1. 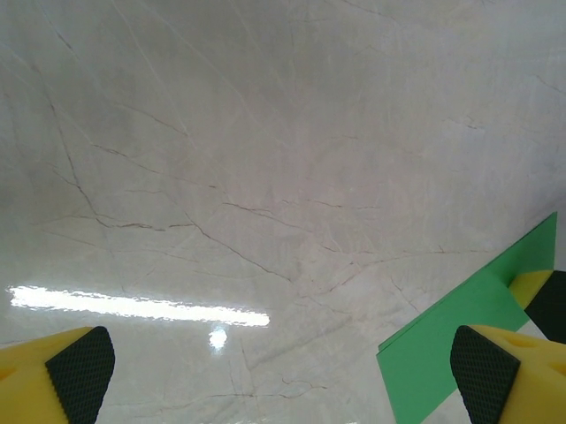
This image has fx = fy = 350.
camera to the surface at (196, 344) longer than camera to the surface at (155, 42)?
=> yes
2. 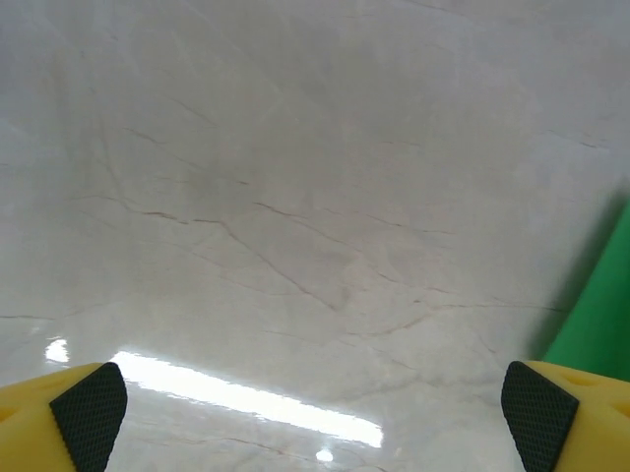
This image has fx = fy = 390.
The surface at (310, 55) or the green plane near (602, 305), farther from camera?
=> the green plane near (602, 305)
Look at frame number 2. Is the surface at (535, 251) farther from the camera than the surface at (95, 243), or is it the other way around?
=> the surface at (535, 251)
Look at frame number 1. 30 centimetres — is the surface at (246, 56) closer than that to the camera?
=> yes
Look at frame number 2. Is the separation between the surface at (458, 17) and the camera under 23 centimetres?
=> yes
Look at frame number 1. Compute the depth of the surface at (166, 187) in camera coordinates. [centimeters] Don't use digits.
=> fourteen centimetres
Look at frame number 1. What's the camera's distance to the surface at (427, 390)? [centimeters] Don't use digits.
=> twenty-seven centimetres
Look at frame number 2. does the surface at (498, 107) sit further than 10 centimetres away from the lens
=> yes
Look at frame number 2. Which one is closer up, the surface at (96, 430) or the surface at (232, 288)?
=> the surface at (96, 430)
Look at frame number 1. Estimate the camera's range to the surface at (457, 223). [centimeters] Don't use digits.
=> twenty-three centimetres
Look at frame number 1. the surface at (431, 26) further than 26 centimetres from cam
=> no
